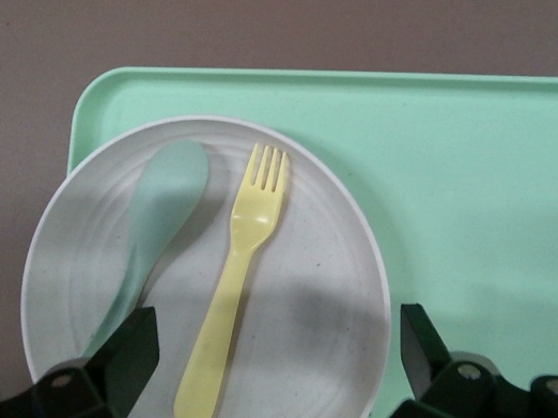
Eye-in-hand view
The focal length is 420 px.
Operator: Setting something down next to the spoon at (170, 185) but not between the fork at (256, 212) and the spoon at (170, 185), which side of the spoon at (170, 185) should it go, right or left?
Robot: Left
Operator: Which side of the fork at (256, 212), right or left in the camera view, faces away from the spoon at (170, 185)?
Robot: Right
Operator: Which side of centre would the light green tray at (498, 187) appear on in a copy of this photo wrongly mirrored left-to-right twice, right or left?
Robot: Right
